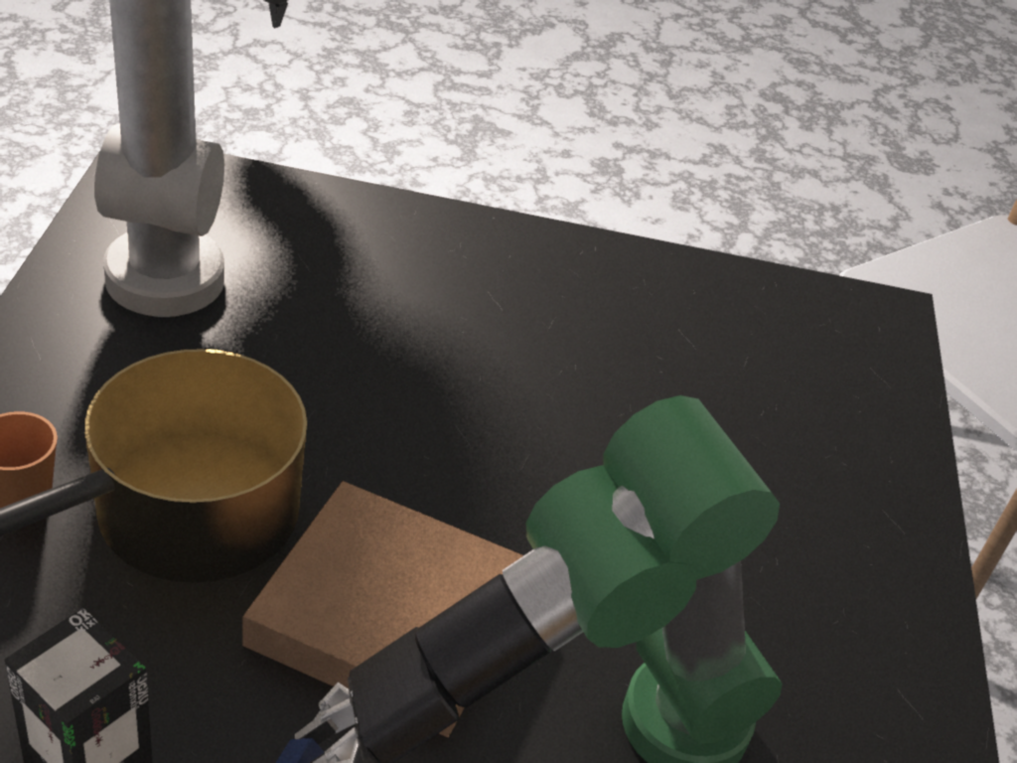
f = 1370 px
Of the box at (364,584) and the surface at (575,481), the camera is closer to the surface at (575,481).
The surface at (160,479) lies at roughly 1.4 metres from the camera.
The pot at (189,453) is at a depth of 1.4 metres.
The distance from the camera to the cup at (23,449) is 1.3 metres.
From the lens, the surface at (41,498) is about 1.2 metres away.
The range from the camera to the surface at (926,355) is 1.7 metres.
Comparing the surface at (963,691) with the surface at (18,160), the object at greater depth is the surface at (18,160).
